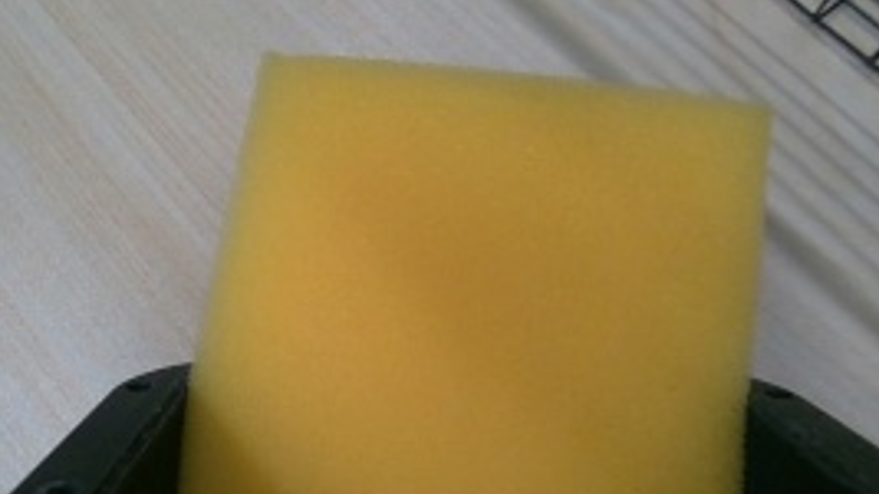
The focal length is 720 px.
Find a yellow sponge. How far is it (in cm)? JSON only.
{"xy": [465, 456], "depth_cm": 8.5}
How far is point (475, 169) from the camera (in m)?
0.090
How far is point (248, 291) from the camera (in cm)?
9.1
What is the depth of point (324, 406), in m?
0.087
